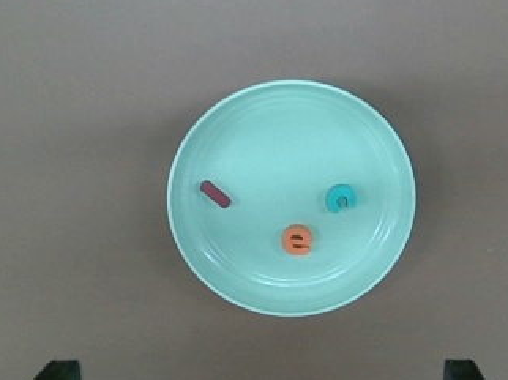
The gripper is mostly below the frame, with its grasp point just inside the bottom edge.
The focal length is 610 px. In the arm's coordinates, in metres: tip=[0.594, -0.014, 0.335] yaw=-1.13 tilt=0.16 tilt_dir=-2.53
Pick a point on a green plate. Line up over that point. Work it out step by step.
Green plate: pixel (283, 142)
Where the gripper would land: (277, 116)
Error right in the image: about 0.004 m
Error up in the image: about -0.022 m
Image right, in the arm's axes = (cos(yaw), sin(yaw)) = (cos(-1.13), sin(-1.13)) = (0.427, -0.904)
Image up, in the arm's axes = (-sin(yaw), cos(yaw)) = (0.904, 0.427)
Move = error right * image right + error up * image up = 0.004 * (0.427, -0.904) + (-0.022) * (0.904, 0.427) = (-0.018, -0.013) m
New position = tip + move = (0.594, -0.014) + (-0.018, -0.013) = (0.576, -0.027) m
Length of the move = sqrt((-0.018)^2 + (-0.013)^2) = 0.022 m
Already lined up (within 0.02 m)? 0.022 >= 0.02, so no
